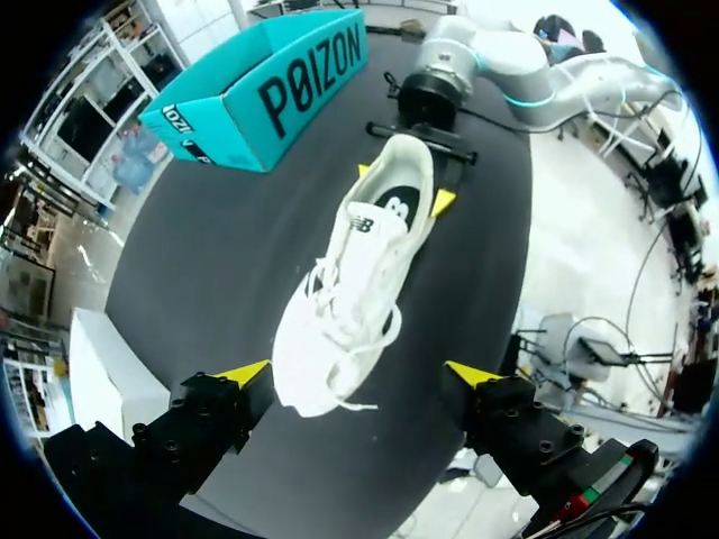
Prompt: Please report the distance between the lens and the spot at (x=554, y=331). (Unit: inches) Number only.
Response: 27.6

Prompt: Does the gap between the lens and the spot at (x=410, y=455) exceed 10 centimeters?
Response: yes

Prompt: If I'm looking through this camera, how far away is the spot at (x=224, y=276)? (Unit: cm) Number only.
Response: 28.6

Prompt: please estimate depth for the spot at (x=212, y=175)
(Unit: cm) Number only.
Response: 33.3

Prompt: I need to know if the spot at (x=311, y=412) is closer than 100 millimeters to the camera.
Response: no

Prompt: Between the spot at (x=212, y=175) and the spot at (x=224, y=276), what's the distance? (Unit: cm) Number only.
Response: 19.8

